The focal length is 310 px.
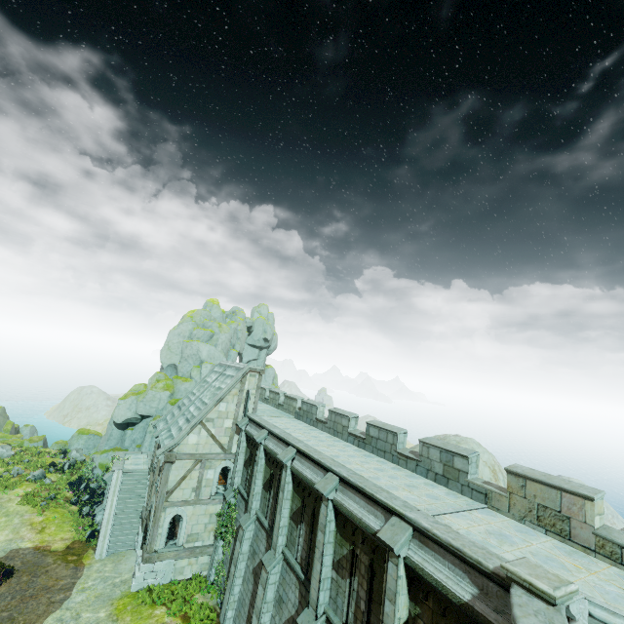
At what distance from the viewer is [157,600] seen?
56.4 ft

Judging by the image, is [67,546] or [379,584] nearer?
[379,584]

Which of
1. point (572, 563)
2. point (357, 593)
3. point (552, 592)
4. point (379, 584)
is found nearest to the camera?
point (552, 592)

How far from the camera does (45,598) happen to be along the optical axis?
16.8 meters

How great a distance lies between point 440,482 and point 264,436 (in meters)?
9.72

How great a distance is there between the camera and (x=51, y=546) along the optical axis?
2092cm

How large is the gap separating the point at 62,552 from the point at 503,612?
2652cm

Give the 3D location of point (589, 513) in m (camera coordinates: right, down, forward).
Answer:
(7.37, 5.35, 8.29)

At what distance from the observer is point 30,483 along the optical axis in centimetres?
2692

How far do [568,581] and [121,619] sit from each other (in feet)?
68.2

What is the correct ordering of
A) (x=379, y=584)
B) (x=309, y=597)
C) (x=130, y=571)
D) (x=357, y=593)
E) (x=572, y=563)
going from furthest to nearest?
(x=130, y=571), (x=309, y=597), (x=357, y=593), (x=379, y=584), (x=572, y=563)

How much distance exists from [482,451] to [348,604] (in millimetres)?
38157

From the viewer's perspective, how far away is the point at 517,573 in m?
6.16

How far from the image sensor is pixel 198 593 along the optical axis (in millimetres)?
18000

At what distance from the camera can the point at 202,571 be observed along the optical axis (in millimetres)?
19656

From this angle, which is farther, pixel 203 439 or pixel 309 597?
pixel 203 439

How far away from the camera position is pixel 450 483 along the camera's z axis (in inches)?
463

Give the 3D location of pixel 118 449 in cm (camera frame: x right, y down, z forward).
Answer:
(-2018, 1438, 3253)

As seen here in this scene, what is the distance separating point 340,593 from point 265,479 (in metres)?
7.78

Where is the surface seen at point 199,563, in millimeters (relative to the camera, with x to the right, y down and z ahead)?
(-7112, 15855, 19703)

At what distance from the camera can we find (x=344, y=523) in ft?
36.5

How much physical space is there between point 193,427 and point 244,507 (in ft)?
19.1

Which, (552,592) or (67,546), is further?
(67,546)
